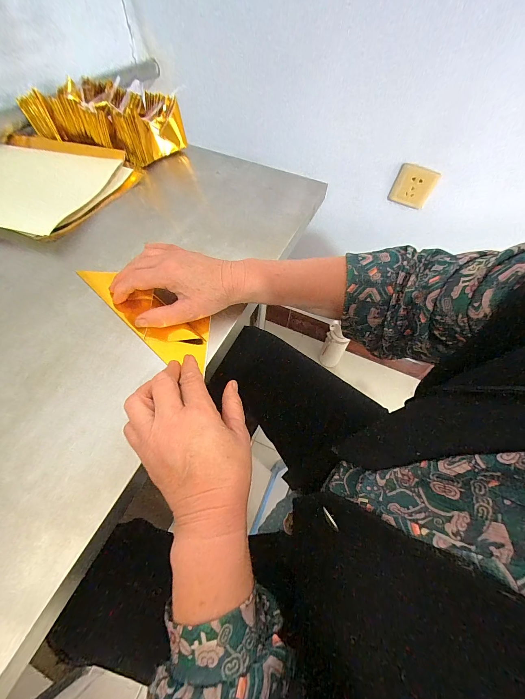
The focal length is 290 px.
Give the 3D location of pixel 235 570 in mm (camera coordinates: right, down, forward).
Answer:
(-19, 151, 196)

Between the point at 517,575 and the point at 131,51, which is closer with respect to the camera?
the point at 517,575

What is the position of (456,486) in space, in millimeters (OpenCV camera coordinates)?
(133, 94, 197)

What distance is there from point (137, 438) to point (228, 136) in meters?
0.966

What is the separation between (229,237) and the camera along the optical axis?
42.2cm

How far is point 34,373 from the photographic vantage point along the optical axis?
0.951 feet

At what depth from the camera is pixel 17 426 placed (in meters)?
0.258

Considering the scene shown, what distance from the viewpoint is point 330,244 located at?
844 millimetres

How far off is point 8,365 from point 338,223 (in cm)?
77.0

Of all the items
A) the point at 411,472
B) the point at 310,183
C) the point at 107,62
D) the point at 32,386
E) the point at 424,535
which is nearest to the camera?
the point at 424,535

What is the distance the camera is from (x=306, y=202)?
0.487m

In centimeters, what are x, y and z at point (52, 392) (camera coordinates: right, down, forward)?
(-20.5, 4.2, 28.0)

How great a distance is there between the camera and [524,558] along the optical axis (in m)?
0.150

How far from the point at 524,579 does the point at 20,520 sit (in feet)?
1.055

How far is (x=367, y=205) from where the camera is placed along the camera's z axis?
74.2 cm

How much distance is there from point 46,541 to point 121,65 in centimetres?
96.9

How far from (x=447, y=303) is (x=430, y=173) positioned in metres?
0.554

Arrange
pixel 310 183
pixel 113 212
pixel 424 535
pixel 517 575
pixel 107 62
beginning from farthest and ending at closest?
pixel 107 62
pixel 310 183
pixel 113 212
pixel 424 535
pixel 517 575

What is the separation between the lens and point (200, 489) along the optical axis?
0.212 meters

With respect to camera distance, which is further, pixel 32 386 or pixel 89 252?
pixel 89 252

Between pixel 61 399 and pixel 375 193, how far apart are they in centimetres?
78.3

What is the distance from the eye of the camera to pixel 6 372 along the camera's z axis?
288 millimetres

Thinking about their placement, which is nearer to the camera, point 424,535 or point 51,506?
point 424,535
